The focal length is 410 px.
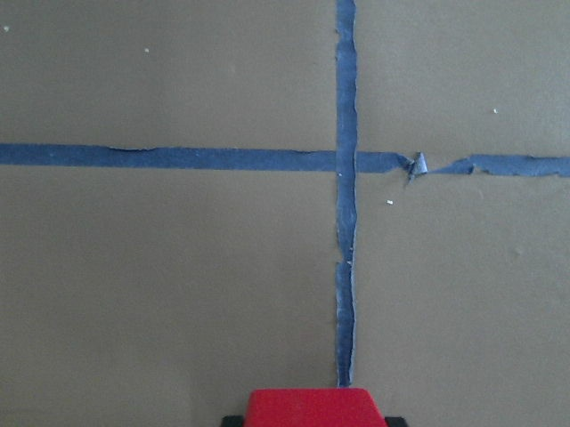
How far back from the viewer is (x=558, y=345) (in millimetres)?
193

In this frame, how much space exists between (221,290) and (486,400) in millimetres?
132

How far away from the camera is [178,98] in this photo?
19.5cm

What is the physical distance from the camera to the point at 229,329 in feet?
0.617

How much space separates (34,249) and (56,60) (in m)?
0.089

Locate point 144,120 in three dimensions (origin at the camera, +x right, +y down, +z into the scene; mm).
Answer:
(-66, -45, 194)

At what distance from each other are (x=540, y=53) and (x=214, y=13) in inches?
6.33

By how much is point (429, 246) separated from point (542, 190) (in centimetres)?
6.2

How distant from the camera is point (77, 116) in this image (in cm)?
19.3

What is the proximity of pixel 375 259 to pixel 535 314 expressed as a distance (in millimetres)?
80

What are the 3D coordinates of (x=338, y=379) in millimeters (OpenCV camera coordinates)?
(24, 74, 188)

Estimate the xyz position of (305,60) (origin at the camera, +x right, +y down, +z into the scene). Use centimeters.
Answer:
(0.9, -7.4, 19.9)

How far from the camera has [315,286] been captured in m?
0.191

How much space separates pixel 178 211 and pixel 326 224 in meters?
0.069

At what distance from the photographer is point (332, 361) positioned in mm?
189

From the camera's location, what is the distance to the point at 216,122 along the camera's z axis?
195 millimetres

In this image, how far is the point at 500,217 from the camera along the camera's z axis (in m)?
0.197

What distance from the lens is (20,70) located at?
19.3 cm
